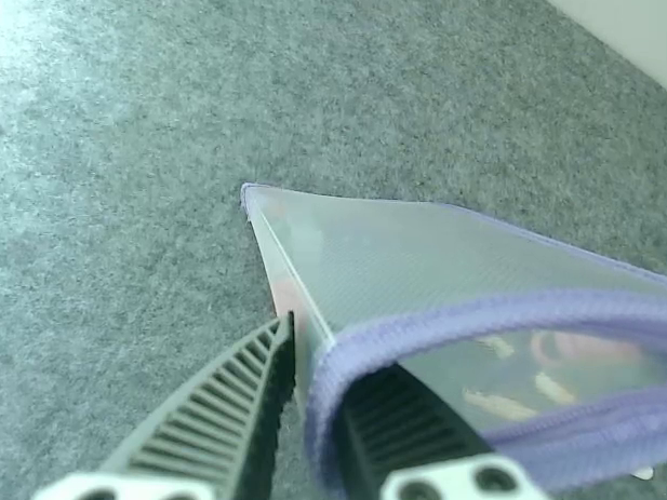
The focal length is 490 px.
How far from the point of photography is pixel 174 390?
0.254 meters

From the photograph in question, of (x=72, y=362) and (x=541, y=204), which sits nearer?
(x=72, y=362)

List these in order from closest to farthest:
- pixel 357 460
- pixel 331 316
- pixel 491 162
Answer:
pixel 357 460, pixel 331 316, pixel 491 162

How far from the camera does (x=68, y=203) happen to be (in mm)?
262

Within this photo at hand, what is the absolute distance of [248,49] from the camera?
0.318 metres

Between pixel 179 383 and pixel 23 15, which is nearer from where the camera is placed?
pixel 179 383

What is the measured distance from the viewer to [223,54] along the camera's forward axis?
312 millimetres

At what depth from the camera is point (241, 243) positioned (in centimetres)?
28.4

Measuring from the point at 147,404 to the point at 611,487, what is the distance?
0.960 ft

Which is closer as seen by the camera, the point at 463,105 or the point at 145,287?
the point at 145,287

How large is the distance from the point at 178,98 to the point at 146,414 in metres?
0.181

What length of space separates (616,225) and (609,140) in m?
0.072

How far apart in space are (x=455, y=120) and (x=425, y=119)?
25mm

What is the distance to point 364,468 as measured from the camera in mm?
86

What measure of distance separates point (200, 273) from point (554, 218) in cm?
25.3

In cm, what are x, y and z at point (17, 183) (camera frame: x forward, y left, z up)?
(25.7, 16.6, 3.5)

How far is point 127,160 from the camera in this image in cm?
27.7

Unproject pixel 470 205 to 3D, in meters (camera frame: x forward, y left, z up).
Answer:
(0.339, -0.095, 0.031)

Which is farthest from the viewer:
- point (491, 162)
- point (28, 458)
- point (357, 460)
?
point (491, 162)

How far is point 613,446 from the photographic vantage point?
0.132 meters

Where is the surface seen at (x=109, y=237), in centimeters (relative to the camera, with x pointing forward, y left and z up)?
(26.4, 12.0, 0.7)

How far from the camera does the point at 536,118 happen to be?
377 millimetres

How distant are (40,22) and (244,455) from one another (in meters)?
0.300
